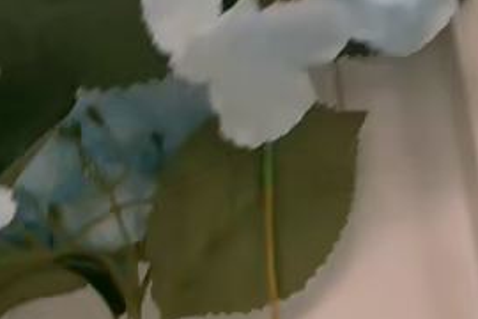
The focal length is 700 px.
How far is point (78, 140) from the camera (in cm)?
26.3
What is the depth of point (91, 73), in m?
0.236
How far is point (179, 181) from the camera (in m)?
0.273
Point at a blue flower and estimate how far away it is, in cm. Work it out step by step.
Position in the image: (259, 77)
Opposite edges: (214, 109), (334, 3)
Apparent size = √((334 − 214)² + (109 − 3)²) = 160 px
Actual size ≈ 5.5 cm
Depth = focal length × actual size ÷ apparent size = 700 × 5.5 ÷ 160 = 24.1 cm
